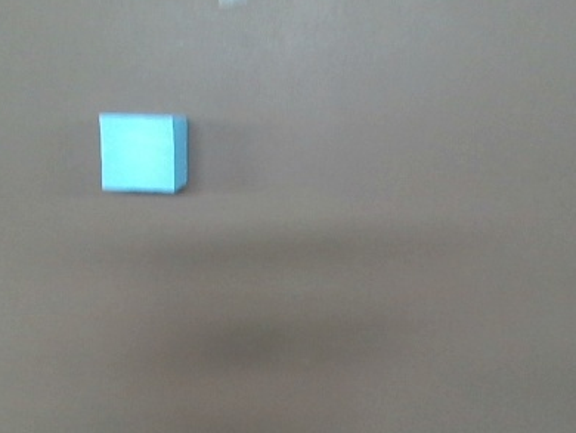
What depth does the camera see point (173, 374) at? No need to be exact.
57 cm.
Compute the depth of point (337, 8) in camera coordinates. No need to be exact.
50 cm.
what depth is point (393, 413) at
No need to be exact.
58 cm.
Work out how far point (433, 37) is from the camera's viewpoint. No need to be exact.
51 cm.
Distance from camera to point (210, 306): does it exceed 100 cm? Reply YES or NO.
NO.
